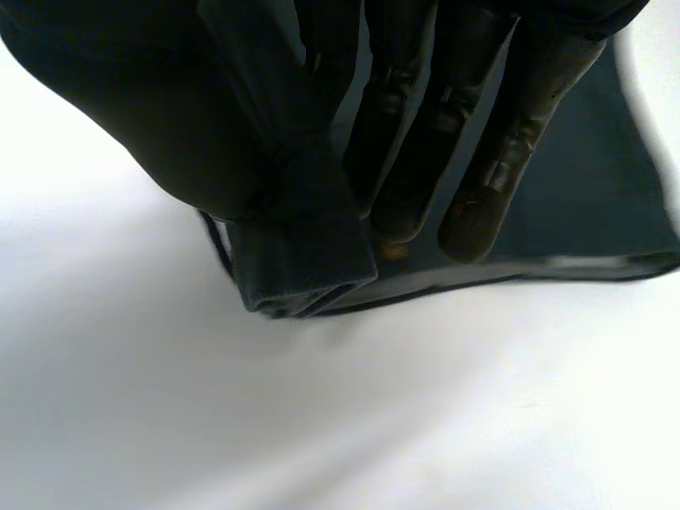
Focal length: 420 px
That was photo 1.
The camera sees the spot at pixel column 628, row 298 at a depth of thirty centimetres.
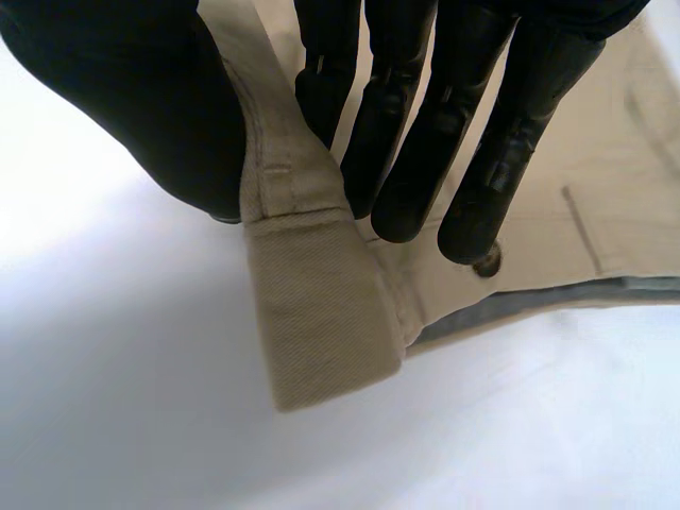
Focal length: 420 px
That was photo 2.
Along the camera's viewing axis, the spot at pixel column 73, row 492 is thirteen centimetres out.
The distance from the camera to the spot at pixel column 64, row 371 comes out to thirteen centimetres.
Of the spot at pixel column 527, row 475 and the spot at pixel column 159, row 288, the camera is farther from the spot at pixel column 527, row 475.
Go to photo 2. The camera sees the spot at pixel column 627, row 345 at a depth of twenty-four centimetres.
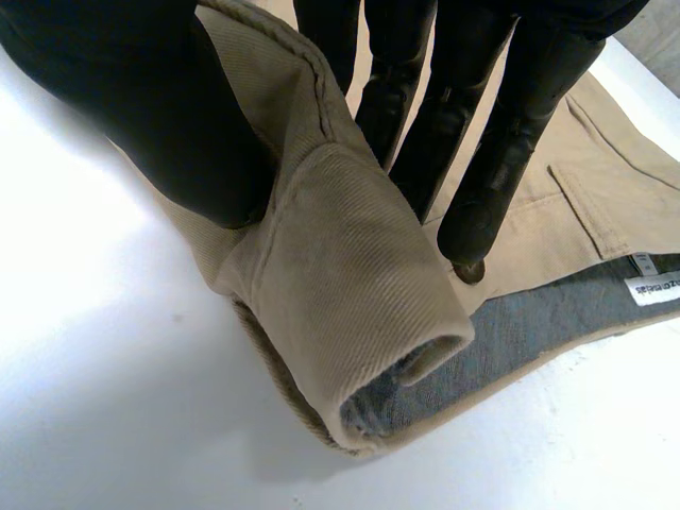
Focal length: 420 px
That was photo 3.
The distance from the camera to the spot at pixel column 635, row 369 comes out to twenty-one centimetres.
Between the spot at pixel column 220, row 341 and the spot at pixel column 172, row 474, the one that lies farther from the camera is the spot at pixel column 220, row 341.
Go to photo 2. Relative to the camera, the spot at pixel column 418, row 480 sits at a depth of sixteen centimetres.
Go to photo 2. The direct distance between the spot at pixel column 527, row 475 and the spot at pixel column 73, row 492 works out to eighteen centimetres.
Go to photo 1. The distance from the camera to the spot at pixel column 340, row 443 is twenty-three centimetres.
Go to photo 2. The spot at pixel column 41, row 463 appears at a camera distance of thirteen centimetres.
